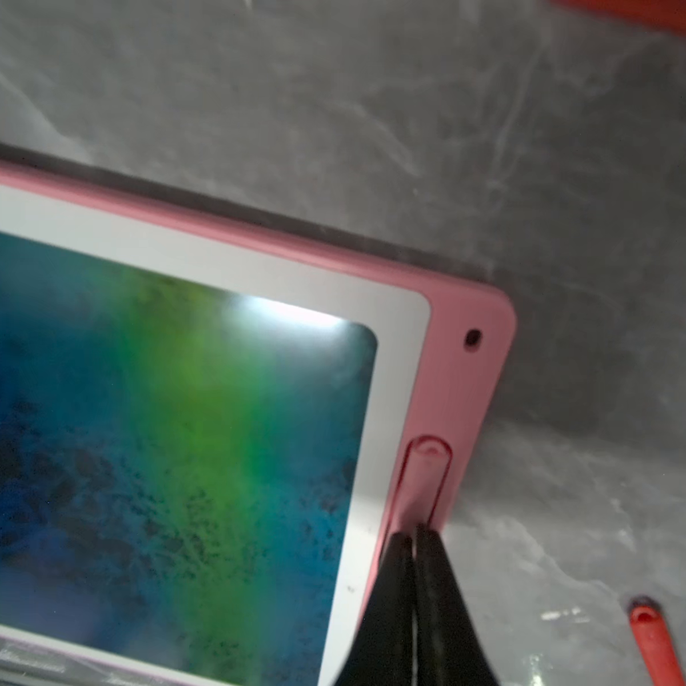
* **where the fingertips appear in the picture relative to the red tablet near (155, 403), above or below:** below
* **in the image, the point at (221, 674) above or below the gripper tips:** below
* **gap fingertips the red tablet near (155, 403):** 6.7 centimeters
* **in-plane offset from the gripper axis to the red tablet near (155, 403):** left: 5.6 centimeters and up: 3.5 centimeters
